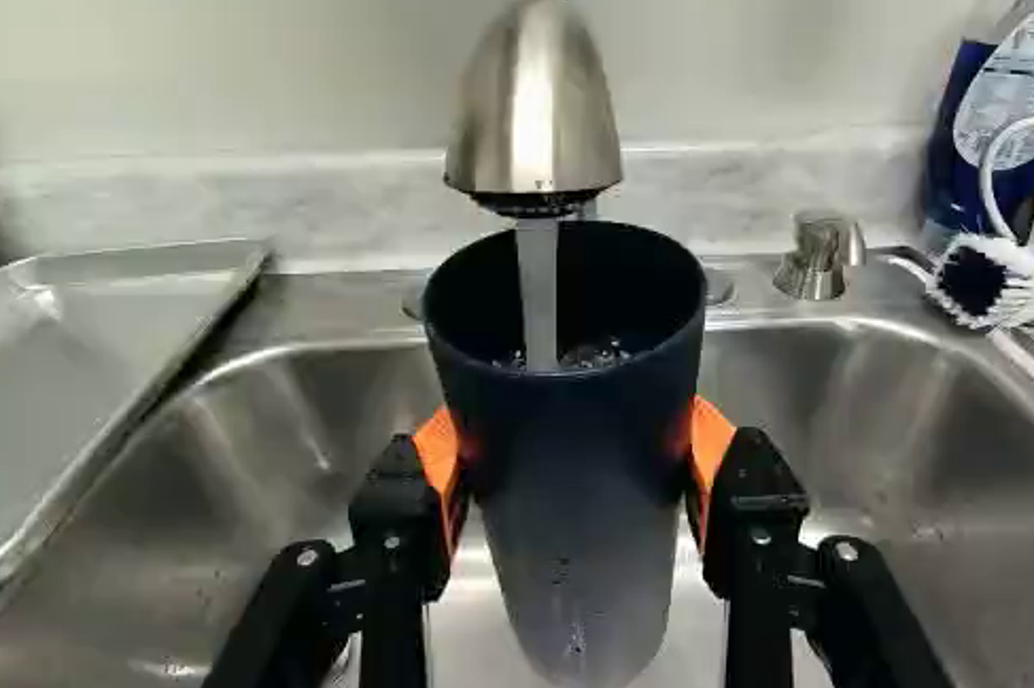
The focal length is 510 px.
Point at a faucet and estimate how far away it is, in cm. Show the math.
Location: (829, 236)
Edges: (809, 297), (838, 215)
Apparent size = sqrt((838 - 809)^2 + (297 - 215)^2) = 87 px
Physical size ≈ 6.4 cm
Distance = focal length * physical size / apparent size = 510 * 6.4 / 87 = 37.5 cm
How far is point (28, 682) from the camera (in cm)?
21.1
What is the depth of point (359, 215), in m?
0.445
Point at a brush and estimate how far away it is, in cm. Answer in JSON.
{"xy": [992, 283], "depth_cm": 32.8}
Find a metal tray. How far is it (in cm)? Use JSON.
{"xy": [3, 396], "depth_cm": 34.0}
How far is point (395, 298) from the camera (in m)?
0.409
